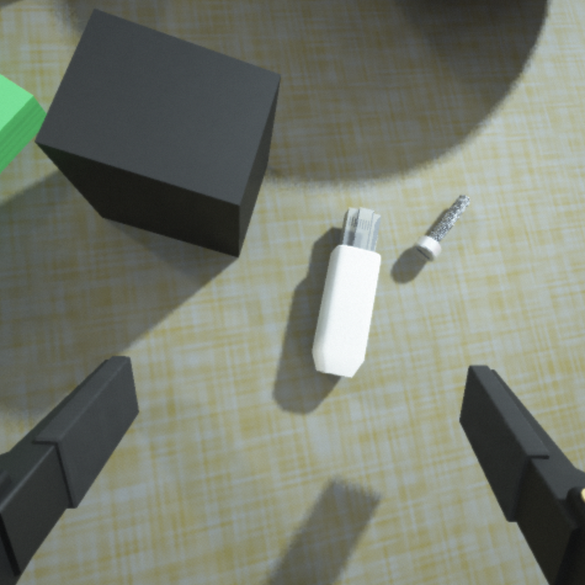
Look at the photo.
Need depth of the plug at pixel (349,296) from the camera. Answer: roughly 13.4 cm
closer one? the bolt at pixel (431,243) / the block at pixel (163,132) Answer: the block
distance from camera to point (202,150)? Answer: roughly 10.0 cm
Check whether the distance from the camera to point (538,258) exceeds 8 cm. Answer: yes
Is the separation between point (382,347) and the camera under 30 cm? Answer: yes
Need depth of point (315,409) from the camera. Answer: roughly 13.9 cm
